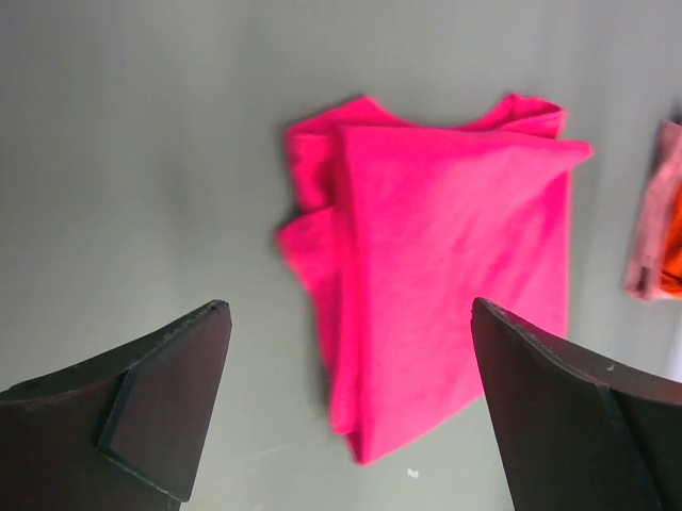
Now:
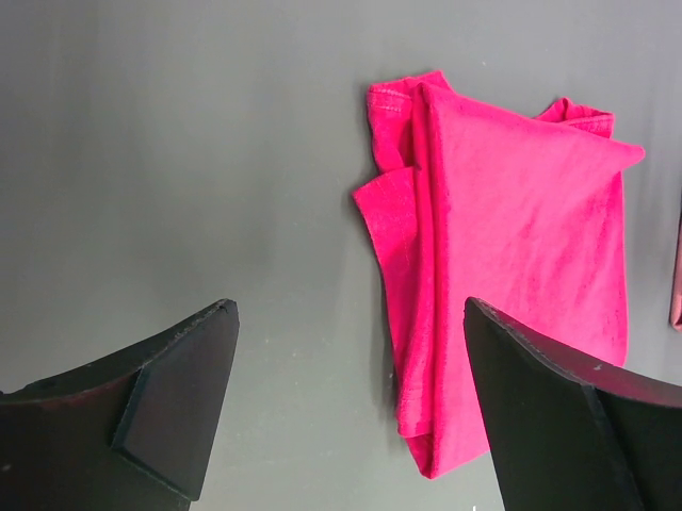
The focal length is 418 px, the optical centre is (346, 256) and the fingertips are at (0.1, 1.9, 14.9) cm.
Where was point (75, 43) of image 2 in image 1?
out of view
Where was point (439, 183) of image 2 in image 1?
[359, 223]
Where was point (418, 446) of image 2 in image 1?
[351, 439]
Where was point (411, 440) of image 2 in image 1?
[345, 433]
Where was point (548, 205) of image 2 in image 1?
[483, 216]
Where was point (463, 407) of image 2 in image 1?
[386, 412]
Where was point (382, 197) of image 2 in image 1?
[304, 238]
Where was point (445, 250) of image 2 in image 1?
[368, 281]
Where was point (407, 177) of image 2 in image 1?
[329, 216]
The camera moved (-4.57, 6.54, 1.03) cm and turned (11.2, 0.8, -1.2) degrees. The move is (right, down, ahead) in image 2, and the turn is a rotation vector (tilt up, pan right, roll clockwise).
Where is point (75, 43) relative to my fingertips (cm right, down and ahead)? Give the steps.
Same point in image 1: out of view, so can't triangulate
Depth by eye ≈ 15.3 cm
Right of the camera ≈ -10.1 cm
Down from the camera ≈ -7.9 cm
Offset = (right, down, depth) - fingertips = (-10.1, -7.9, 15.3) - (0.1, 1.9, 14.9) = (-10.2, -9.8, 0.4) cm
If I closed now, would that point be between the fingertips? no
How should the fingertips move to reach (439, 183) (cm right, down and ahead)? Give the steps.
Same point in image 1: (359, 223)
Lens distortion: small
With the camera's turn undone = (359, 223) rotated by (-11.2, -0.8, 1.2) degrees = (353, 305)
Disparity in y = 305 - 183 = 122 px
Pixels from centre = 305 - 256 = 49 px
Depth = (focal length × move down - pixels from centre × move ahead) / disparity = (418 × 6.54 - 49 × 1.03) / 122 = (2733.72 - 50.47) / 122 = 2683.25 / 122 = 22.0 cm
Right of the camera = (x - centre x) × depth / focal length = (439 - 346) × 22.0 / 418 = 4.9 cm
Down from the camera = (y - centre y) × depth / focal length = (183 - 256) × 22.0 / 418 = -3.8 cm
Offset = (right, down, depth) - fingertips = (4.9, -3.8, 22.0) - (0.1, 1.9, 14.9) = (4.8, -5.7, 7.1) cm
If I closed now, would that point be between the fingertips? no
